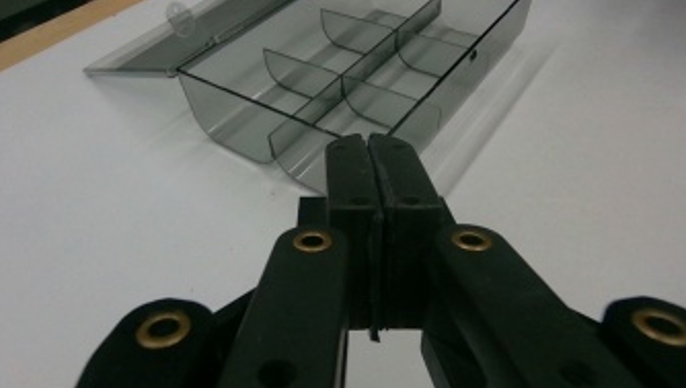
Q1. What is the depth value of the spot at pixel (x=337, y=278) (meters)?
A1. about 0.068 m

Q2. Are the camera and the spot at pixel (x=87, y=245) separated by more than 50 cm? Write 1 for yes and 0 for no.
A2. 0

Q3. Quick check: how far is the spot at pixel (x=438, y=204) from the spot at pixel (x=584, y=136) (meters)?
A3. about 0.193 m

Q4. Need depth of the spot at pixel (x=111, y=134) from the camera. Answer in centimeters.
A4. about 27.2 cm

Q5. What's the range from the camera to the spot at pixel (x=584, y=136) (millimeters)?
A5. about 239 mm

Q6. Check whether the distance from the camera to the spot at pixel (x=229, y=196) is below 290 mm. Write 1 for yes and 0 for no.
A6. 1

